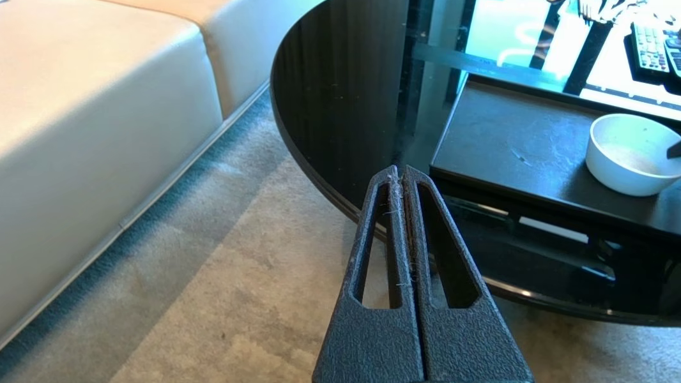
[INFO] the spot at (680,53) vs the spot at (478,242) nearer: the spot at (478,242)
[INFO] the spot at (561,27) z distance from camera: 82.4 cm
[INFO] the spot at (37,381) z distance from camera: 78.7 cm
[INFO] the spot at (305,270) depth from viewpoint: 94.3 cm
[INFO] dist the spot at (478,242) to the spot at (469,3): 65.6 cm
